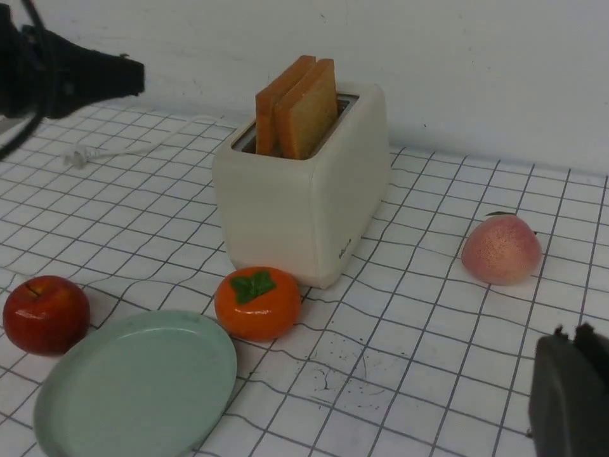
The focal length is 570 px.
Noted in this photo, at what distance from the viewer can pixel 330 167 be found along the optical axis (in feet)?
1.803

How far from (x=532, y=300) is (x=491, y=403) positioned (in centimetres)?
14.0

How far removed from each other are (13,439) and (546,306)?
53.6 cm

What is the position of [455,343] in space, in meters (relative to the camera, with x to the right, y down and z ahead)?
(0.151, 0.115, 0.568)

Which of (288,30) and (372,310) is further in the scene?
(288,30)

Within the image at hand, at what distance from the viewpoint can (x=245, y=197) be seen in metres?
0.578

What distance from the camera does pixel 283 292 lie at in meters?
0.575

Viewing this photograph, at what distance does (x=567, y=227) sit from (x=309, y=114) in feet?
1.147

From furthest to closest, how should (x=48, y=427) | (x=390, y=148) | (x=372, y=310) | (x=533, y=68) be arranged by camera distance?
(x=390, y=148)
(x=533, y=68)
(x=372, y=310)
(x=48, y=427)

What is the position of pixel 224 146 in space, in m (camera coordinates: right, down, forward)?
(-0.080, -0.083, 0.589)

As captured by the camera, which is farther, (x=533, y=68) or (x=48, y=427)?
(x=533, y=68)

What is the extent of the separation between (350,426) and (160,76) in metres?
0.756

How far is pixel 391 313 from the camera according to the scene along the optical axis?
0.610 m

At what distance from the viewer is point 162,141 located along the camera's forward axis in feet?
3.250

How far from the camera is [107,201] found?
0.865 m

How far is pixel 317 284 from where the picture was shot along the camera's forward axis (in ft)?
2.027

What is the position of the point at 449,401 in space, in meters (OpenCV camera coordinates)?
(0.132, 0.158, 0.517)

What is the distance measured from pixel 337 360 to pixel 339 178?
18.2cm

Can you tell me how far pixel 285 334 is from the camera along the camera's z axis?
0.609m

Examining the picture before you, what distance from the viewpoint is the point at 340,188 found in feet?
1.915

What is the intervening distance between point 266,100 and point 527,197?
385 mm

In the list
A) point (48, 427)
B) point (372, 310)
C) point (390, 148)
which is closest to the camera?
point (48, 427)

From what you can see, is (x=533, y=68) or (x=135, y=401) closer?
(x=135, y=401)
